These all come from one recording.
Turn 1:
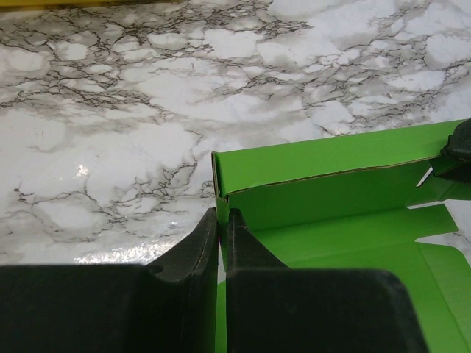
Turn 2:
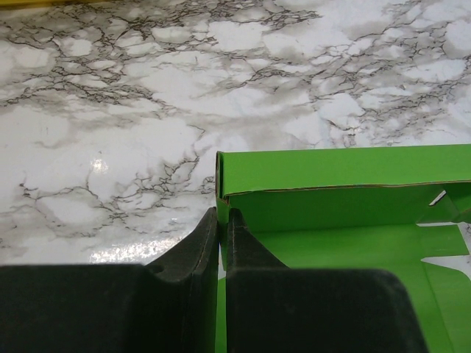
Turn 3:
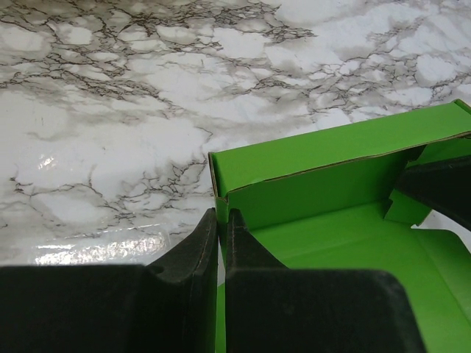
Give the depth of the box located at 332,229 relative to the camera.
7.3 inches
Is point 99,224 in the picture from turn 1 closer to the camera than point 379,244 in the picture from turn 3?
no
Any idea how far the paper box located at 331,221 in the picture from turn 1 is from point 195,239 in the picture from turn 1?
4.9 inches
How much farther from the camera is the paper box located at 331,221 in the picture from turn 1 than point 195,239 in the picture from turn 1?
3.7 inches
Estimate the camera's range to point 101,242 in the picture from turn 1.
8.9 inches
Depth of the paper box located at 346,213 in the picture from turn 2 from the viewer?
6.8 inches
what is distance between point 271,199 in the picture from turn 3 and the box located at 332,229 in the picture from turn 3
2.1 inches
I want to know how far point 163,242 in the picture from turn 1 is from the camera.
9.1 inches
